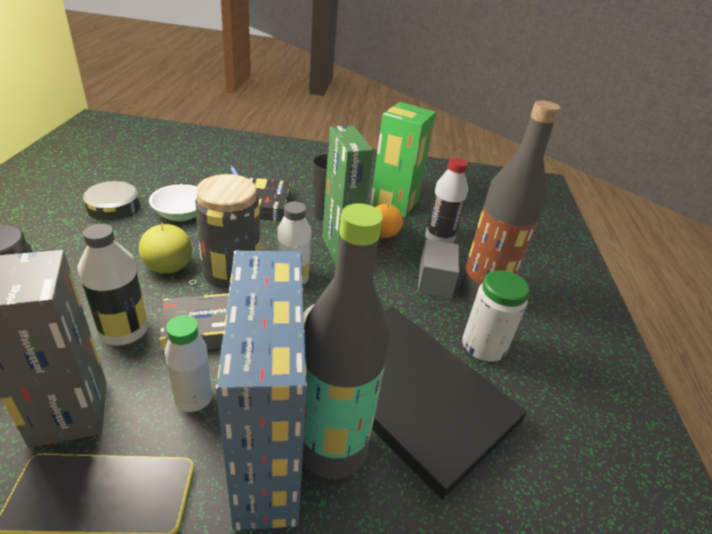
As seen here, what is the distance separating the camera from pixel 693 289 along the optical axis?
2.201m

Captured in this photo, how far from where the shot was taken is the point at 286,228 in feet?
2.288

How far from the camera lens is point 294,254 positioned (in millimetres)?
465

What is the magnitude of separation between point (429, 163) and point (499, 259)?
1.609ft

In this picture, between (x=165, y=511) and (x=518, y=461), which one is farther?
(x=518, y=461)

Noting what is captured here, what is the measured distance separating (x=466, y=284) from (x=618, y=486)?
1.069 feet

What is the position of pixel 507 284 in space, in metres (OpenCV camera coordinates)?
(0.189, 0.022, 0.619)

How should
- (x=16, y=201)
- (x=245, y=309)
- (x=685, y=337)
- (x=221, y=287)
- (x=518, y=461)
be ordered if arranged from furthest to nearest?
(x=685, y=337) > (x=16, y=201) > (x=221, y=287) > (x=518, y=461) > (x=245, y=309)

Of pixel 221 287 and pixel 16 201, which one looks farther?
pixel 16 201

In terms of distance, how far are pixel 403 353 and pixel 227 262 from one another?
274 millimetres

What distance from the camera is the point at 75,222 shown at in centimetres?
82.3

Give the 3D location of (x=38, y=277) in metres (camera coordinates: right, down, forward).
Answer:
(-0.276, 0.009, 0.432)

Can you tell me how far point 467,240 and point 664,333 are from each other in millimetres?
1489

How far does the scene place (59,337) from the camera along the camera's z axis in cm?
43.9

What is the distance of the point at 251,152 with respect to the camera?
108.9 cm

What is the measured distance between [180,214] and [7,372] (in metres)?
0.420

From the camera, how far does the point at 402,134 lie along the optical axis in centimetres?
85.3

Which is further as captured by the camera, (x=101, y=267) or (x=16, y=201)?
(x=16, y=201)

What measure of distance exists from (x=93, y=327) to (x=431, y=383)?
0.441 metres

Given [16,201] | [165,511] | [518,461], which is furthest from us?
[16,201]

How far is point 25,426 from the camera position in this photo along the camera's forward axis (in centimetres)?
49.2

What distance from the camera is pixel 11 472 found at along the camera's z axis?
0.491 metres

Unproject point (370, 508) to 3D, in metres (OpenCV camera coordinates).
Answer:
(0.015, 0.242, 0.498)
